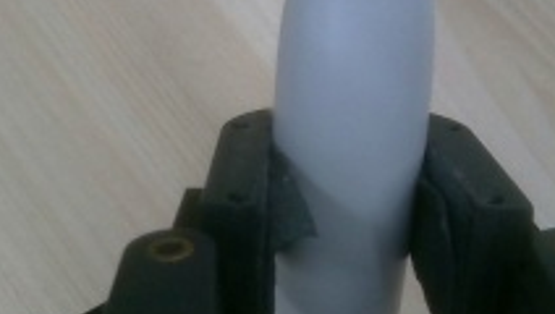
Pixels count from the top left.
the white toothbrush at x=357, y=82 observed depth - 8 centimetres
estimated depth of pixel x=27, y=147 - 19 centimetres
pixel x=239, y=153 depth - 9 centimetres
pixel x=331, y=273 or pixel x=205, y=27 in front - pixel x=331, y=273
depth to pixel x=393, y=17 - 8 centimetres
